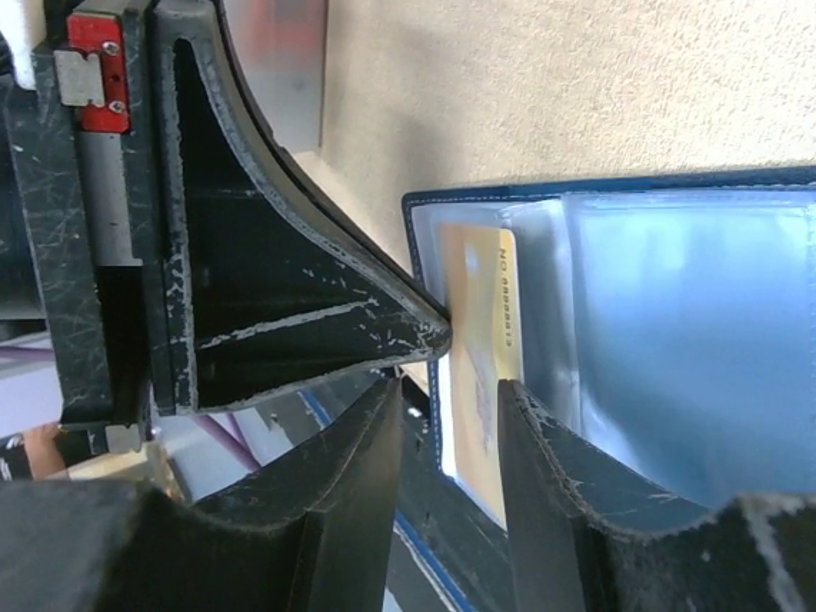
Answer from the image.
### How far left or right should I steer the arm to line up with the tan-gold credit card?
Looks like 10 mm to the right.

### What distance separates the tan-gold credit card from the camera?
Approximately 184 mm.

